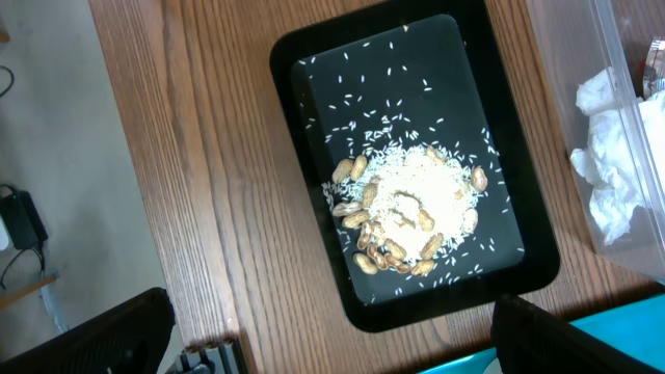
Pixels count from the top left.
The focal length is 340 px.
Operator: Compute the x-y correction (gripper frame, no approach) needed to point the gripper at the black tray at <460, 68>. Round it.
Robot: Right by 12 centimeters, up by 3 centimeters.
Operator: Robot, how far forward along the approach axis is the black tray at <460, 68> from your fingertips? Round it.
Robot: Roughly 26 centimeters.
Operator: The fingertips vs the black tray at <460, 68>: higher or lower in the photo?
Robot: Lower.
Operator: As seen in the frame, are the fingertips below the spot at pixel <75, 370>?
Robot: No.
